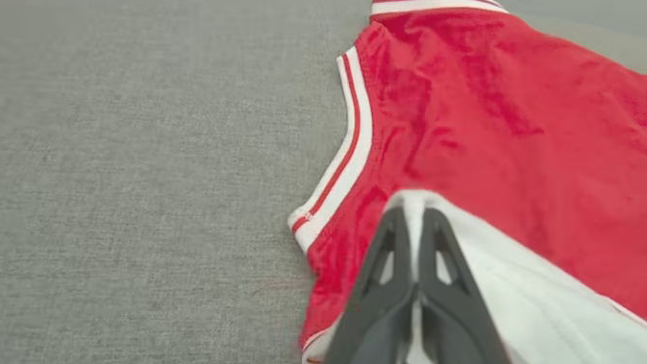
Does point (87,109) lie beyond 100 millimetres of the camera? Return a boolean.
true
Which is further off, point (163,202) or point (272,111)?
point (272,111)
Range to point (75,127)?
282 millimetres
At what distance from the camera does point (85,360) appear?
208 millimetres
Point (521,150): more than 600 millimetres from the lens or not? Return a boolean.
false
Please estimate how far point (521,150) lies from point (163,202).
206 millimetres
I'm wondering how far point (272,111) is from point (75,127).
103 millimetres
From this vantage point, how far off is point (313,126)?
295 millimetres
